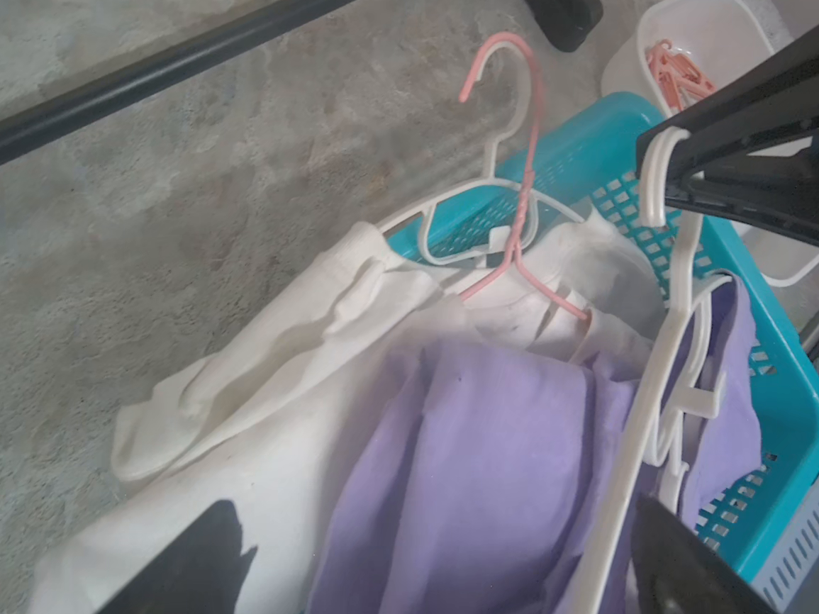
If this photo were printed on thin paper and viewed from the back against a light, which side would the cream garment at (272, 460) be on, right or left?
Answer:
Right
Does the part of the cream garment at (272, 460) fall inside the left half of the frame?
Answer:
Yes
